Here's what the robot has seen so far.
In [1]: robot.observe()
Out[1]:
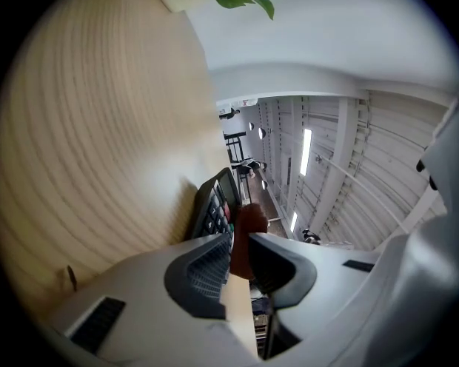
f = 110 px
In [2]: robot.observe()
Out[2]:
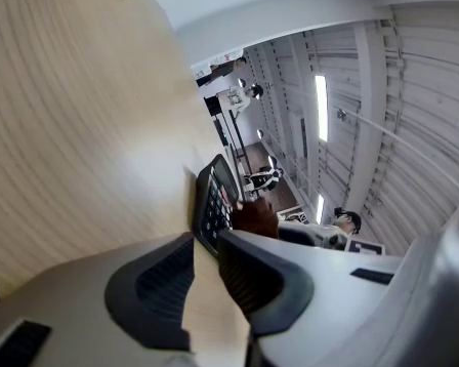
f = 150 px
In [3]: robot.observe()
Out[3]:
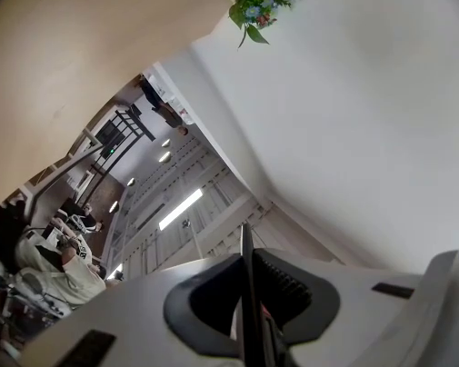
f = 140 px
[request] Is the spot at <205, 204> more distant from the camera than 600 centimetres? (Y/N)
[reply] N.
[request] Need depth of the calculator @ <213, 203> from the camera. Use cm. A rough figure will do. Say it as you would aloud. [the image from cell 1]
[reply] Fourteen centimetres.
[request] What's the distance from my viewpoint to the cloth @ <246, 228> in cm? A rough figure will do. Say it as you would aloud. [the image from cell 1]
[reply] Twenty-one centimetres.
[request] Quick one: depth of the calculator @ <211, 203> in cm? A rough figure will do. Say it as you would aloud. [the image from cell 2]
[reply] Twenty-one centimetres.
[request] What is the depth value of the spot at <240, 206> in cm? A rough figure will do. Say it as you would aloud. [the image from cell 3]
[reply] Two hundred twenty-seven centimetres.
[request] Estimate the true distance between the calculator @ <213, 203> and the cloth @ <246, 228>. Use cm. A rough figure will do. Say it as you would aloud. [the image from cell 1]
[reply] Eleven centimetres.
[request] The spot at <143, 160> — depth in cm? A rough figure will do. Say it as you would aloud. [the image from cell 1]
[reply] Seven centimetres.
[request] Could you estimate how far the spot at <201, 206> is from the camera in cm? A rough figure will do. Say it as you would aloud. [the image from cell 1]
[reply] Twelve centimetres.
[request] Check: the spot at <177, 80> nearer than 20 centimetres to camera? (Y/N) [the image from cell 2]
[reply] N.
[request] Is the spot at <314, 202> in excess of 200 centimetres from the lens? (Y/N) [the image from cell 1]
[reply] Y.
